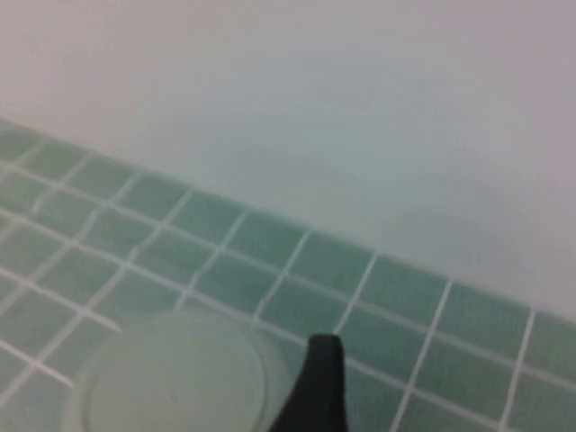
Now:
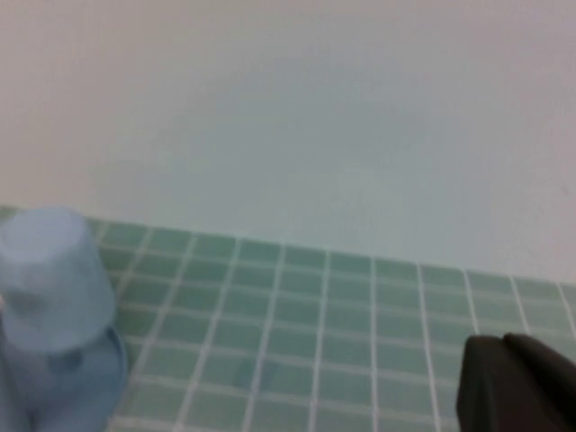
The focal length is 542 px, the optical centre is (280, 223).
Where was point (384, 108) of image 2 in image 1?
out of view
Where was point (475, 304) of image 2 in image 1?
out of view
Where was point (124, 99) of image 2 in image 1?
[543, 76]
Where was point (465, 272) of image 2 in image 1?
out of view
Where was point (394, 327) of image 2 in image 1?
out of view
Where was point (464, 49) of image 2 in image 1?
out of view
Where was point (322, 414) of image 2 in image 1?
out of view
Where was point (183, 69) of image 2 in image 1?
out of view
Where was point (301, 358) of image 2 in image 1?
out of view
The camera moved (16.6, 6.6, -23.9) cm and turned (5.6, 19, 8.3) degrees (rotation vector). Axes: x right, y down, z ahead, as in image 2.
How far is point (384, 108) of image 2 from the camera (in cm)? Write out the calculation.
Same point in image 1: out of view, so can't triangulate
Depth ≈ 47.5 cm
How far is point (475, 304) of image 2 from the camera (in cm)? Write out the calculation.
Same point in image 1: out of view, so can't triangulate
Depth ≈ 53.9 cm
